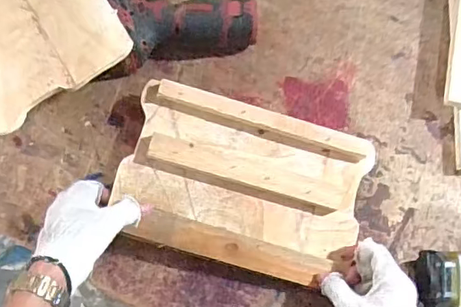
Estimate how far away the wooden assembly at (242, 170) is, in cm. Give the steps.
Edges: (120, 162), (359, 230)
True span ~ 28.6 cm
Span in the image = sqrt((359 - 120)**2 + (230 - 162)**2) = 248 px
Focal length ~ 500 px
Depth = focal length * true span / span in the image = 500 * 28.6 / 248 = 57.7 cm
